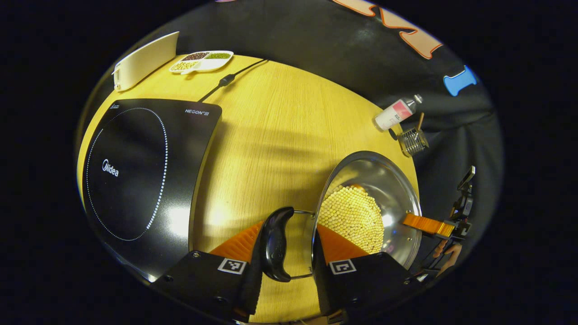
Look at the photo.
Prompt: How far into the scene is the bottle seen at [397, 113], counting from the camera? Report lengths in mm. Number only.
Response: 285

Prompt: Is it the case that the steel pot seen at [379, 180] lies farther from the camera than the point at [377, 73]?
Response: nope

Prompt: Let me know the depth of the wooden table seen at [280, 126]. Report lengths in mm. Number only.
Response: 240

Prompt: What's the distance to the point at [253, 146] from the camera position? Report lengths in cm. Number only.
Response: 21

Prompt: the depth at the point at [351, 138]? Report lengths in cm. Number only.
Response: 30

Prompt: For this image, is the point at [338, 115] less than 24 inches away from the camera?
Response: yep

